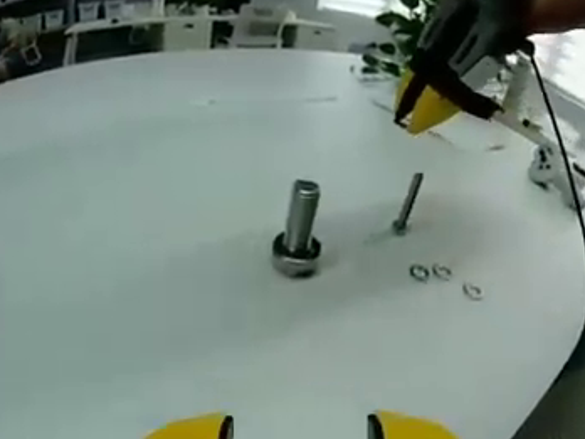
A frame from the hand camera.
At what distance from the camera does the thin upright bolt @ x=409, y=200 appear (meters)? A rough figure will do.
About 0.31 m

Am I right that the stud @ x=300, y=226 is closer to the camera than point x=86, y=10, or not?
Yes

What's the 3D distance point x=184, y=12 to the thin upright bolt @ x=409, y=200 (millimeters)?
About 3298 mm

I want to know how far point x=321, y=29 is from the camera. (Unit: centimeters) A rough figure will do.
About 289 cm

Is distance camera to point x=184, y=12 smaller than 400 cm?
Yes

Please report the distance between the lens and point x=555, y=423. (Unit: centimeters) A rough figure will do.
About 17 cm

